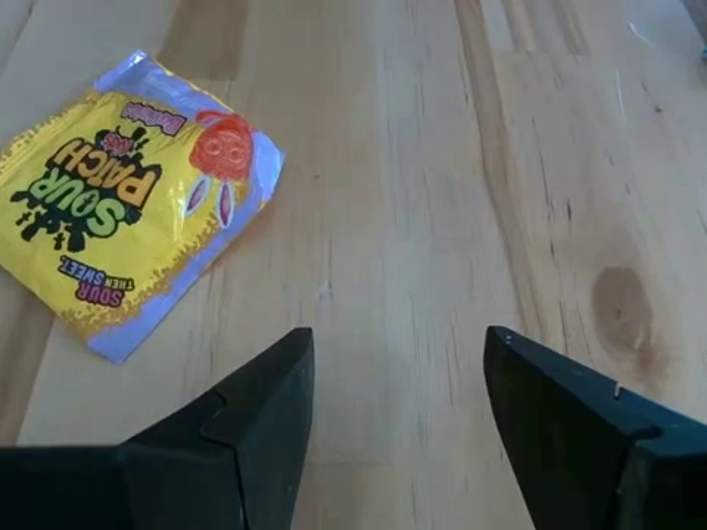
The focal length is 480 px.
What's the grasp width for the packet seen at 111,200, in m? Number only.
0.072

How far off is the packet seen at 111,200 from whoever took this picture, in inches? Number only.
5.0

